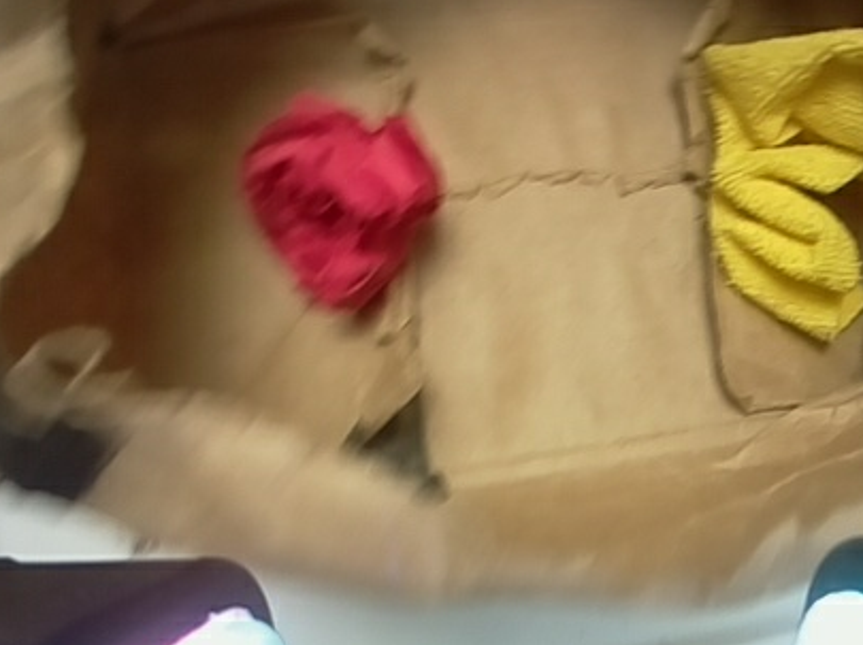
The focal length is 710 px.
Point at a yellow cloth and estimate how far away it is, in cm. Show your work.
Location: (815, 109)
Endpoints: (824, 33), (836, 335)
Size in pixels = √((836 - 824)² + (335 - 33)²) = 302 px
Real size ≈ 9.1 cm
Distance = focal length × real size / size in pixels = 710 × 9.1 / 302 = 21.4 cm
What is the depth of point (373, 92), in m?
0.231
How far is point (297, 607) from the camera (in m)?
0.219
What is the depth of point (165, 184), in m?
0.226
